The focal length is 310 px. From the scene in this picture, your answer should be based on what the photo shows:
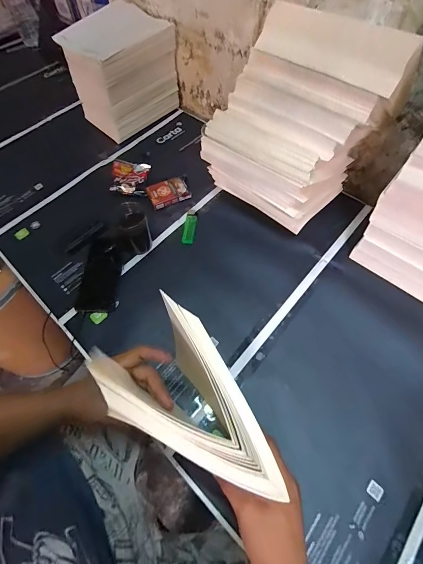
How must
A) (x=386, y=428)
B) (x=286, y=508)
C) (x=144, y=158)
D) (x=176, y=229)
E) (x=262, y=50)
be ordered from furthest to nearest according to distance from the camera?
1. (x=144, y=158)
2. (x=176, y=229)
3. (x=386, y=428)
4. (x=262, y=50)
5. (x=286, y=508)

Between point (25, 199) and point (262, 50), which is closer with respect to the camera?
point (262, 50)

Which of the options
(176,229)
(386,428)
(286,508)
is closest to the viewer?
(286,508)

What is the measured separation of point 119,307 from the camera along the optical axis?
573 mm

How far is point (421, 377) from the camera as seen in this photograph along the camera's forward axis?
0.50 meters

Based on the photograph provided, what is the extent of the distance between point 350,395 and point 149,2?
0.93 meters

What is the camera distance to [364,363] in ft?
1.70

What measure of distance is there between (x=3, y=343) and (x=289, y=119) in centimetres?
102.1

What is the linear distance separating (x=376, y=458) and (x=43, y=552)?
40.6 centimetres

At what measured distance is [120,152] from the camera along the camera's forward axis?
761 millimetres

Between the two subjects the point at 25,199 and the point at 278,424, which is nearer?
the point at 278,424

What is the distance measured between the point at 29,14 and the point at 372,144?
1319 mm

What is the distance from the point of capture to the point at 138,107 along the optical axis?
73.4 cm

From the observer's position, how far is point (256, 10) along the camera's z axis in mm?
517

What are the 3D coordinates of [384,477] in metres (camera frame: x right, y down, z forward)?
(0.227, 0.250, 0.449)

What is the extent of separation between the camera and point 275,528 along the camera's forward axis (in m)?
0.34

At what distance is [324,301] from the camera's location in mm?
562

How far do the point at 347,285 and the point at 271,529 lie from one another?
38.7 cm

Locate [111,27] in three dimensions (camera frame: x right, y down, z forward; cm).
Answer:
(-24.1, -62.0, 65.7)

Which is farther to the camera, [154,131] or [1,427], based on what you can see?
[154,131]

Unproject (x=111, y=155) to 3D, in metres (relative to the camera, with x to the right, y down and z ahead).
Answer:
(-0.262, -0.338, 0.755)

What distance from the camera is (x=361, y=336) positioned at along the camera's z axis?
53.8cm

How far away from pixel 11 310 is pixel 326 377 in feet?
2.84
